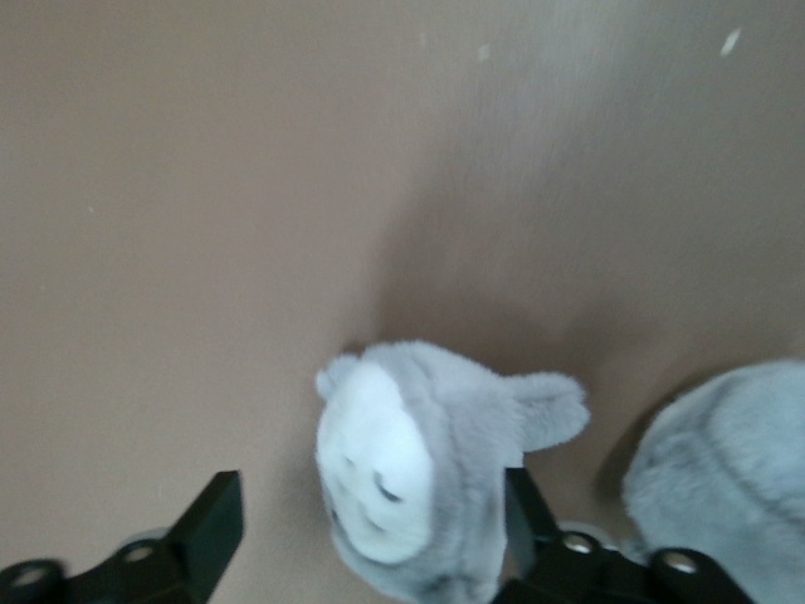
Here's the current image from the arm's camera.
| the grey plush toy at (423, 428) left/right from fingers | 1.6 centimeters to the right. |
